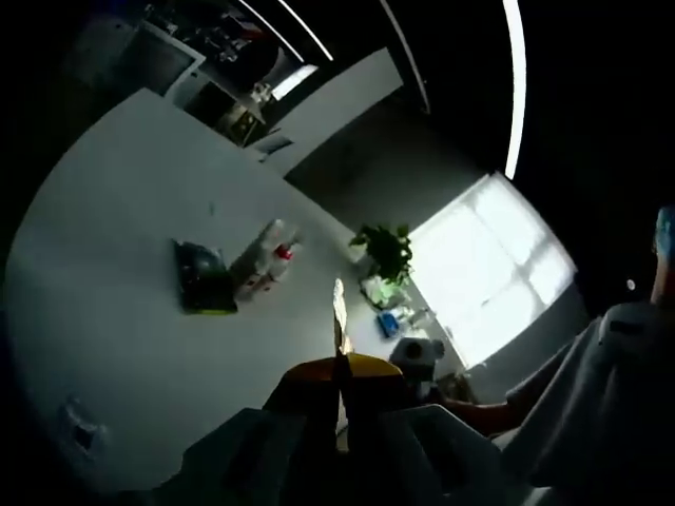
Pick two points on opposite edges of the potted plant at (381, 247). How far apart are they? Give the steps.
True size ≈ 29.0 cm
Endpoints: (381, 226), (381, 277)
Apparent size = 277 - 226 = 51 px
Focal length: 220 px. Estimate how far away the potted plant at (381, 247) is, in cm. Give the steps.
Depth = focal length * true size / apparent size = 220 * 29.0 / 51 = 125.1 cm
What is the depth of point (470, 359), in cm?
200.4
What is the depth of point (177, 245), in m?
0.348
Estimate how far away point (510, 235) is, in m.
2.147
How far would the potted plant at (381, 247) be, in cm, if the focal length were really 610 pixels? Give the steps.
Depth = focal length * true size / apparent size = 610 * 29.0 / 51 = 346.9 cm
